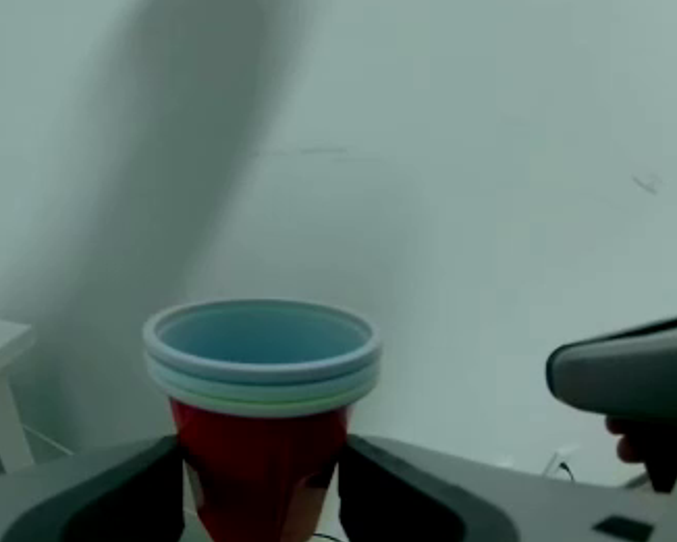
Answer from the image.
Operator: From where this photo was taken, how far away is the red paper cup at pixel x=260, y=464?
Robot: 0.068 m
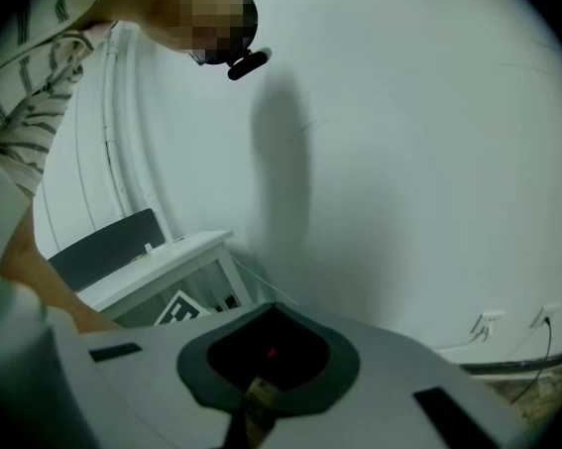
Operator: From where this photo was taken, how far away is point x=328, y=178?
Robot: 0.369 m
